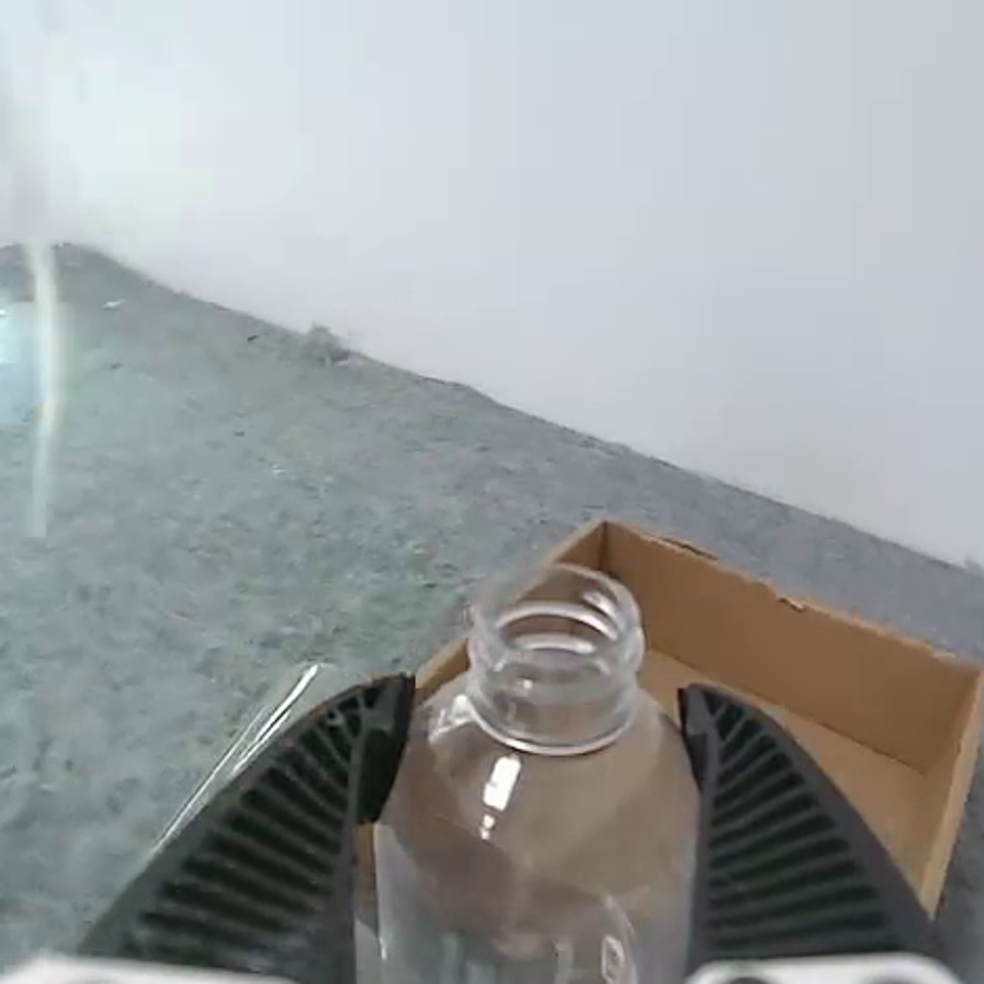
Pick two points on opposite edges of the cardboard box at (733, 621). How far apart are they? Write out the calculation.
True span ≈ 16.7 cm
Opposite edges: (604, 523), (964, 796)
Span in pixels = sqrt((964 - 604)^2 + (796 - 523)^2) = 452 px
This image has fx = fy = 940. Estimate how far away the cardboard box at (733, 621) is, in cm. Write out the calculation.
Distance from the camera = focal length * true span / span in pixels = 940 * 16.7 / 452 = 34.7 cm
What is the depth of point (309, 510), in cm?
47.0
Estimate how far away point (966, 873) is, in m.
0.335
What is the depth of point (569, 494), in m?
0.515
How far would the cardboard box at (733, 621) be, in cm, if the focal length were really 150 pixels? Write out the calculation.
Distance from the camera = focal length * true span / span in pixels = 150 * 16.7 / 452 = 5.5 cm
